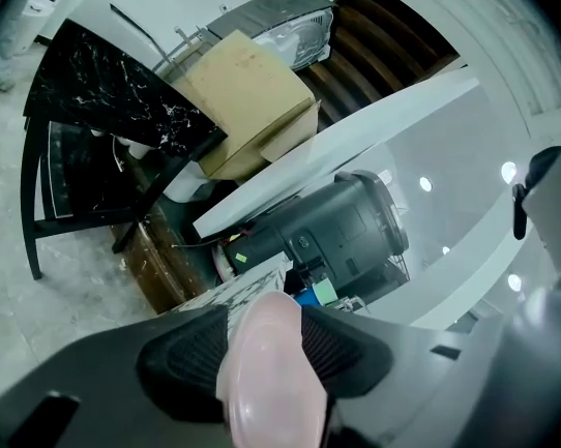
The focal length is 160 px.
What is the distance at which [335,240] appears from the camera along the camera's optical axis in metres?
0.773

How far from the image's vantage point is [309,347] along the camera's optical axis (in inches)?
3.03

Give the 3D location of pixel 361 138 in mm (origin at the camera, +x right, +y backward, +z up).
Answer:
(393, -664, 411)

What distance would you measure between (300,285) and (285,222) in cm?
44.7

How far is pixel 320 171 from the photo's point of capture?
1168mm

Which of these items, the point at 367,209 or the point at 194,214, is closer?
the point at 367,209

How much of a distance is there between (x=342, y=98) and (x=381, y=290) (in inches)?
91.11

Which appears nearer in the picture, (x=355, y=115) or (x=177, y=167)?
(x=177, y=167)

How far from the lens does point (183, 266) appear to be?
26.23 inches

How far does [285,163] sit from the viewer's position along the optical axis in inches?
26.43

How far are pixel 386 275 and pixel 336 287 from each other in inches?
18.06

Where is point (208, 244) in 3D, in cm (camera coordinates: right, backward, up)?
(-43.5, -87.7, -12.4)

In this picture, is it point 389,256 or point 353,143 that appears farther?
point 389,256

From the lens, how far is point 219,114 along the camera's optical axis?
47.3 centimetres

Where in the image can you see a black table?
(109, 86)

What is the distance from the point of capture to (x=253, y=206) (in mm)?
843

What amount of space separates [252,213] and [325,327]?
1071 millimetres

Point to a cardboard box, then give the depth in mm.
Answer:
(243,95), 449 mm

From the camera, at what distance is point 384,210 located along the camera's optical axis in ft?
2.347
